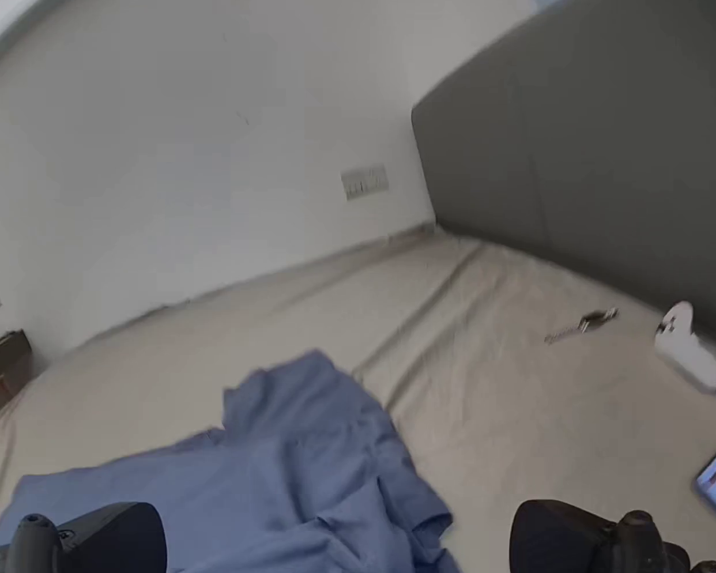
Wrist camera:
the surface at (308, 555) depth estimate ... 17.6 centimetres
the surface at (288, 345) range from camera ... 61.7 centimetres
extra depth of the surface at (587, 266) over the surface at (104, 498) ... 25.5 centimetres
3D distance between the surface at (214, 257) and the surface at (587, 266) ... 129.4 centimetres
